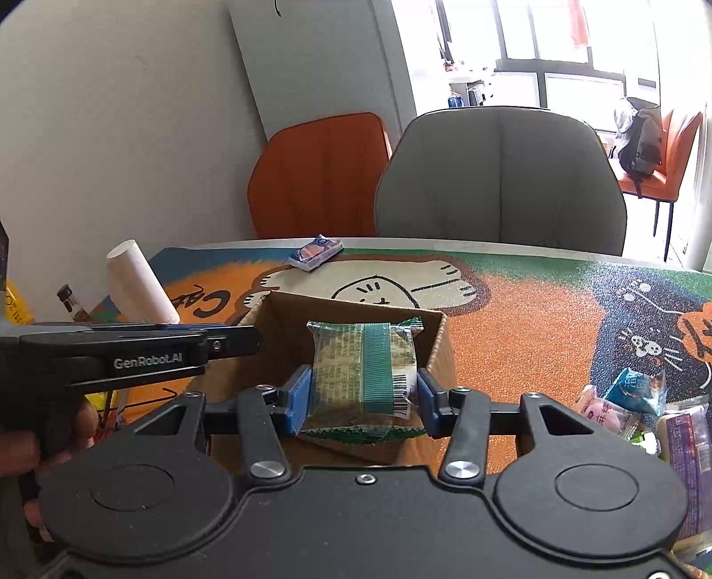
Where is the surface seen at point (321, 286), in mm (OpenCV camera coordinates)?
(-58, -12, 446)

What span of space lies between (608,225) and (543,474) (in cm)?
55.3

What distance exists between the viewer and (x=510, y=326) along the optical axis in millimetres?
317

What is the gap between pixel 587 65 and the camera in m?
1.82

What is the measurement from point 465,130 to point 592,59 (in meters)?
2.70

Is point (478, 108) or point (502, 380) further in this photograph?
point (478, 108)

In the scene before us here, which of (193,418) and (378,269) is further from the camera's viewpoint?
(378,269)

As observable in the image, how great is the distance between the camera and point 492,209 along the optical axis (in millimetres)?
590

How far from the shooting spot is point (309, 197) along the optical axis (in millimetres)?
898

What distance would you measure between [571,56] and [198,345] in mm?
3250

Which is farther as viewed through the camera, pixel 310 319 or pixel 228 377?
pixel 310 319

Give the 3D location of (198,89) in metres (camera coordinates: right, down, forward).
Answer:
(-0.491, -0.607, 0.754)

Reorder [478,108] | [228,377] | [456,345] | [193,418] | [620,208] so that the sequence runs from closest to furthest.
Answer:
[193,418], [228,377], [456,345], [620,208], [478,108]

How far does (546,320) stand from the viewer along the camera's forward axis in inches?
12.24

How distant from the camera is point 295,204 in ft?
2.99

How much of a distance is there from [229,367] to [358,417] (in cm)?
15.3

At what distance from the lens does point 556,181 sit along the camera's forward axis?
1.615ft

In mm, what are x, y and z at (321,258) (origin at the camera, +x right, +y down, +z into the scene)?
(-63, -53, 485)

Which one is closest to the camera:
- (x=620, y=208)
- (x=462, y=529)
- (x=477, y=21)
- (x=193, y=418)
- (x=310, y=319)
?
(x=462, y=529)

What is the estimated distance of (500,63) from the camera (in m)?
2.18

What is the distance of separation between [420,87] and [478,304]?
0.73m

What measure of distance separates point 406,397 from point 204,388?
16.3 centimetres

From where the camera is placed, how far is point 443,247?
462 mm
